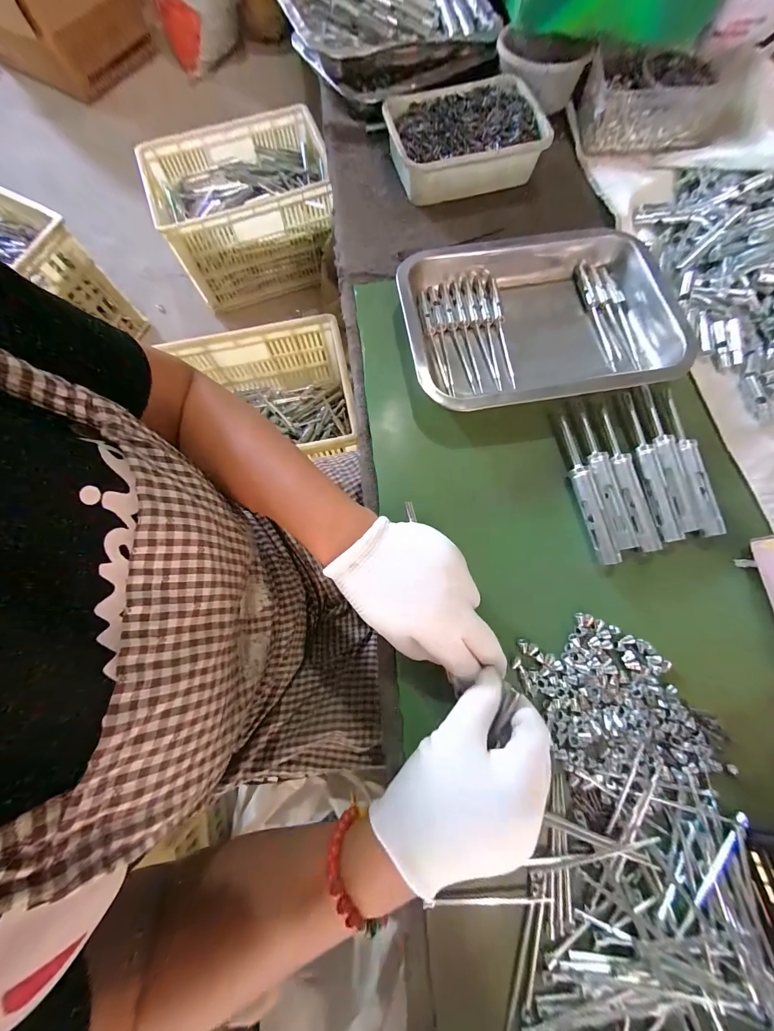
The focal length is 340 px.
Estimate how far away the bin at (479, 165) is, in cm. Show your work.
Edges: (389, 153), (549, 121)
Physical span ≈ 19.6 cm
Apparent span = √((549 − 389)² + (153 − 121)²) = 163 px
Distance = focal length × physical span ÷ apparent span = 340 × 19.6 ÷ 163 = 40.9 cm
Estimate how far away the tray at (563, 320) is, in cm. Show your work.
Edges: (408, 341), (677, 303)
Physical span ≈ 27.8 cm
Apparent span = √((677 − 408)² + (341 − 303)²) = 272 px
Distance = focal length × physical span ÷ apparent span = 340 × 27.8 ÷ 272 = 34.8 cm
